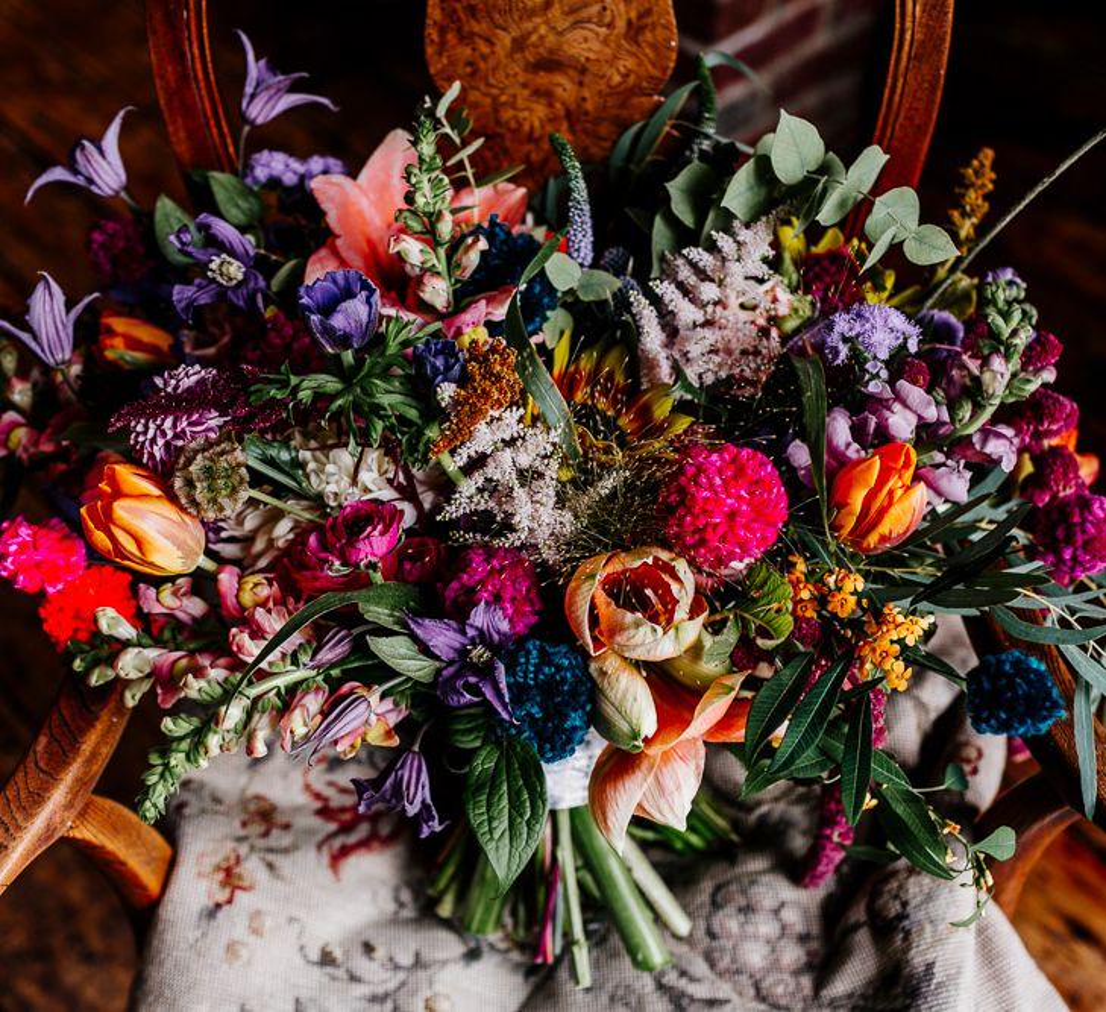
**Can I get the width of the white astilbe plume located at (715, 313)? No need to be exact. Reply in plain English.**
Probably around 6 cm.

**Estimate how far from the lens the white astilbe plume located at (715, 313) is. No need to be exact. Reply in plain English.**
About 69 cm.

